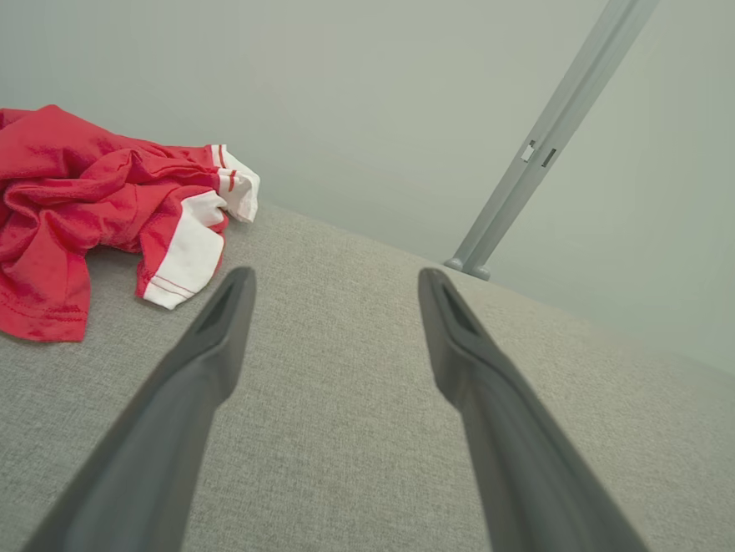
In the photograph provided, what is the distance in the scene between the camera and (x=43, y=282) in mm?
208

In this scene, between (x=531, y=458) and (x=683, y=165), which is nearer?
(x=531, y=458)

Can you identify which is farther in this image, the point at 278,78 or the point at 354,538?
the point at 278,78

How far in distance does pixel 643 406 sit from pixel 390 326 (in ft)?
0.85

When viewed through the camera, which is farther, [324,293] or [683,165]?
[683,165]

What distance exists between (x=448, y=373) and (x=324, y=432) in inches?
6.93

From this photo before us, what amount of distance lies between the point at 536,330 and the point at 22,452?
43.7cm

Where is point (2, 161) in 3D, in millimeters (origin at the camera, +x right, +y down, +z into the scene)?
(-203, -64, 201)

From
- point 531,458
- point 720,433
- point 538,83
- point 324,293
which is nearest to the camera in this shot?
point 531,458

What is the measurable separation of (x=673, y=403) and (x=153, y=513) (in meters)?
0.52

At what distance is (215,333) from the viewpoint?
0.08 m

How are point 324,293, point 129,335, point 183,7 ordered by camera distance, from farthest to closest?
1. point 183,7
2. point 324,293
3. point 129,335

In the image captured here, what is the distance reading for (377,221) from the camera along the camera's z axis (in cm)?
80.4

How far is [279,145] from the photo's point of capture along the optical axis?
2.339 feet

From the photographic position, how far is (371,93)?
67.2 centimetres

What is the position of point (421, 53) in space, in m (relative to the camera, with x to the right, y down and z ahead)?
(0.086, -0.352, 0.642)

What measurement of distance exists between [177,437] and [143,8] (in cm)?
75.2

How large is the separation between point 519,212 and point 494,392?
79.6cm

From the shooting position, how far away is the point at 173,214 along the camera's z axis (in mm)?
279

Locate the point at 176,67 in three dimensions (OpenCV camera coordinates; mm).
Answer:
(-316, -348, 631)

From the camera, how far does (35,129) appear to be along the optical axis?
21.9 cm

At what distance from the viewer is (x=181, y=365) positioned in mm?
72

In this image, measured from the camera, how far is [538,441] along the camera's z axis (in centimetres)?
6.8
